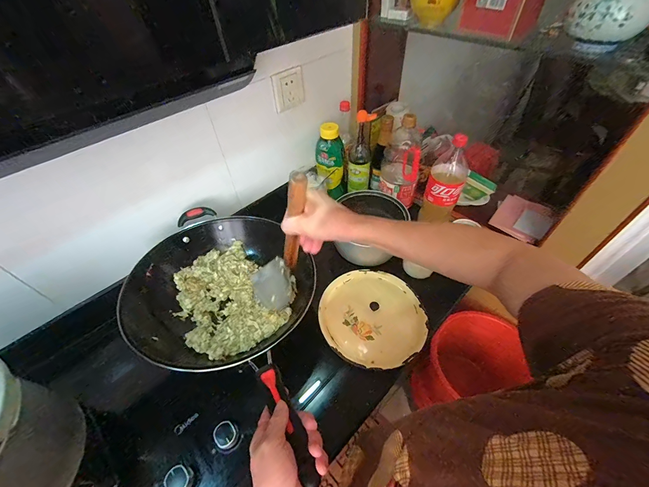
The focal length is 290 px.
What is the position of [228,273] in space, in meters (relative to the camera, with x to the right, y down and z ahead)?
(-0.224, 0.070, 0.664)

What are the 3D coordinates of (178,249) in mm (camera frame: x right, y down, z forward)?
(-327, 14, 642)

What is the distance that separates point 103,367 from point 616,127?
49.97 inches

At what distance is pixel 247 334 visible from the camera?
55.3cm

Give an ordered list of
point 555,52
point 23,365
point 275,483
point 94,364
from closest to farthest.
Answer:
point 275,483 → point 23,365 → point 94,364 → point 555,52

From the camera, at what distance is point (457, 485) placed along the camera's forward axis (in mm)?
209

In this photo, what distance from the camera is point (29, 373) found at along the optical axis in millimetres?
467

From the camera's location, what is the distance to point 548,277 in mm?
335

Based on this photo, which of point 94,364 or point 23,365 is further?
point 94,364

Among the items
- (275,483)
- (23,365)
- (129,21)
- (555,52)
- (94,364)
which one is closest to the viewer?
(275,483)

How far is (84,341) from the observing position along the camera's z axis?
1.792 ft

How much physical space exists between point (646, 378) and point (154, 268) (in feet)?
2.30

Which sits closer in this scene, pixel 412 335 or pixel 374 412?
pixel 374 412

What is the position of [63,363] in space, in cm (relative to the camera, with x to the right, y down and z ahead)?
(-46.4, 21.4, 50.9)

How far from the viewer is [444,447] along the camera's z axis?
0.779 feet

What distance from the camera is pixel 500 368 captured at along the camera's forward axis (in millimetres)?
720

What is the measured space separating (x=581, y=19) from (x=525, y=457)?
2.203 ft

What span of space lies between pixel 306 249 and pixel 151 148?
53.9 centimetres

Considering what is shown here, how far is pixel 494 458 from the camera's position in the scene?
207 millimetres

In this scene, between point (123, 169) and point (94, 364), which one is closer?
point (94, 364)

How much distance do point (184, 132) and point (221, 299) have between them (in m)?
0.45

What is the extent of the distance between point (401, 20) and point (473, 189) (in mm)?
487

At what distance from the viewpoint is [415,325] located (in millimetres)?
671
